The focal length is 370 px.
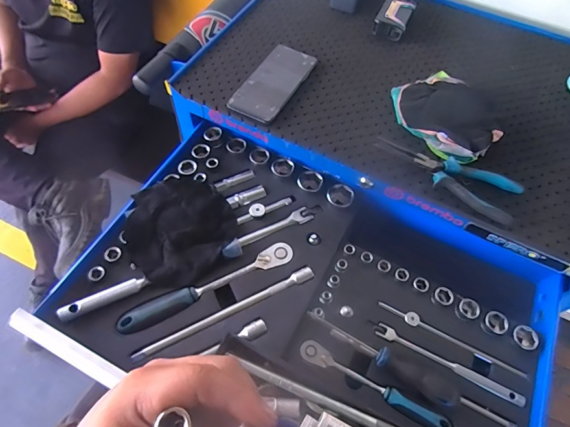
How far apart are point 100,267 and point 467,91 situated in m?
0.593

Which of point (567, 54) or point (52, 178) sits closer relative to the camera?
point (567, 54)

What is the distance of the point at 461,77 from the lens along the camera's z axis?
0.609 m

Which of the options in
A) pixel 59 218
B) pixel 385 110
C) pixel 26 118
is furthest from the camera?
pixel 26 118

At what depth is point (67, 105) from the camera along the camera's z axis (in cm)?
102.5

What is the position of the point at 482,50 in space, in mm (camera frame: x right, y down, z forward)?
(339, -281, 642)

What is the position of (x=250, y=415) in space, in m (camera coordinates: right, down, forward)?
(-0.018, 0.106, 0.196)

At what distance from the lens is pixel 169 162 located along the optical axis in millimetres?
576

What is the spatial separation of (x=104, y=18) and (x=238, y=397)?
0.963 meters

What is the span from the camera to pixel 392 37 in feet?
2.096

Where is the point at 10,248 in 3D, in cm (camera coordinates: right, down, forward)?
(-103.7, 13.3, 141.3)

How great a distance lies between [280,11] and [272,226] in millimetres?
409

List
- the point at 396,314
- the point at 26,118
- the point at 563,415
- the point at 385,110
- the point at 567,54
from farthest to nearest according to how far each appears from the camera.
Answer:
the point at 563,415 → the point at 26,118 → the point at 567,54 → the point at 385,110 → the point at 396,314

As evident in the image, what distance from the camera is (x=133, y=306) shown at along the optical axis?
478mm

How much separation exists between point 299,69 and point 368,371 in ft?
1.476

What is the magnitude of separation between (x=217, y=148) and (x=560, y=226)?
491mm

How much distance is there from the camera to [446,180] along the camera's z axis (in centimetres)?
48.0

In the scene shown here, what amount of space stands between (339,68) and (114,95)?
715 mm

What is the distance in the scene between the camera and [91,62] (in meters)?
0.963

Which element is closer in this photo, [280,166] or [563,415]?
[280,166]

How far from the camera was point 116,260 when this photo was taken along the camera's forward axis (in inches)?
19.82

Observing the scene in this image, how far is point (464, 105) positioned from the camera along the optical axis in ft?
1.789
